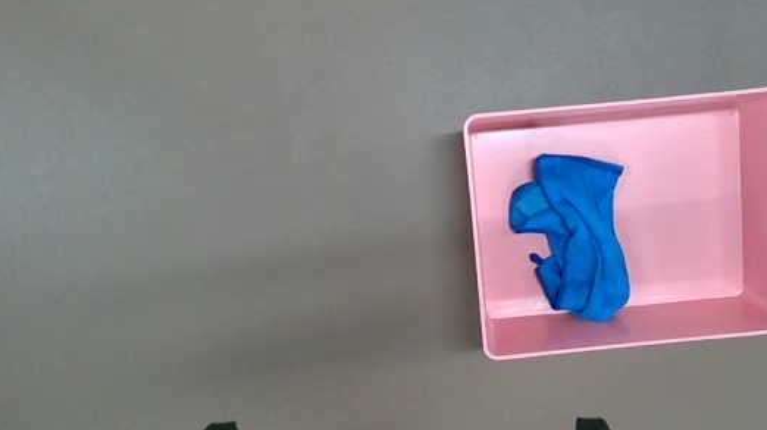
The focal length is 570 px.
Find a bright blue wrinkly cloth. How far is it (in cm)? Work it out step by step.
Pixel: (564, 206)
Opposite edges: (563, 156), (573, 313)
Apparent span = √((573 - 563)² + (313 - 156)²) = 157 px
Actual span ≈ 17.0 cm
Depth = focal length × actual span / apparent span = 570 × 17.0 / 157 = 61.7 cm
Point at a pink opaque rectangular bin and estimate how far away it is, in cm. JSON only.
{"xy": [711, 185], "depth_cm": 63.1}
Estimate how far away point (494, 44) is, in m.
0.61
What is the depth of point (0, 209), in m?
0.64
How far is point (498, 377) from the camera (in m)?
0.67
